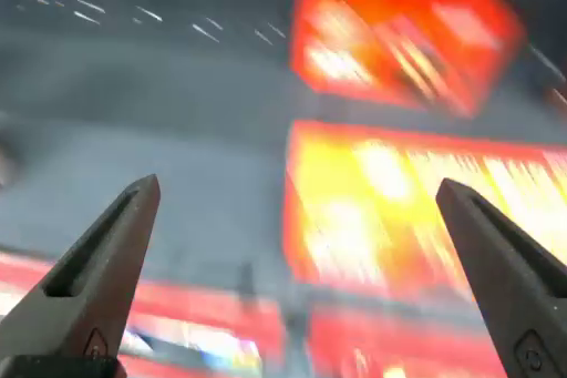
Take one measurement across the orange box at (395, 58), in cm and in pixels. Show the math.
Physical size ≈ 25.1 cm
Edges: (291, 58), (509, 58)
Size in the image = 509 - 291 = 218 px
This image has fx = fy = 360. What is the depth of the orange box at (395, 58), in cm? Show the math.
Depth = focal length · physical size / size in the image = 360 · 25.1 / 218 = 41.4 cm
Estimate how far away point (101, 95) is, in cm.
40.7
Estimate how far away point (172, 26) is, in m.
0.43
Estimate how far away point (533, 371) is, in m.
0.07
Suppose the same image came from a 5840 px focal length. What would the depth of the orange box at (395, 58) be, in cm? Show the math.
Depth = focal length · physical size / size in the image = 5840 · 25.1 / 218 = 672.4 cm
